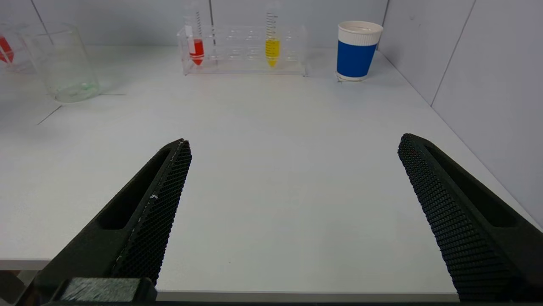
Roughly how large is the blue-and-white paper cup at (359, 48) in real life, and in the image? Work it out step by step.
True size ≈ 11.0 cm
Endpoints: (358, 80), (361, 21)
Apparent size = √((361 - 358)² + (80 - 21)²) = 59 px
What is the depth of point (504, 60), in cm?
31.1
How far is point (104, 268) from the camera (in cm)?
6.5
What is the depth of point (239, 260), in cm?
23.4
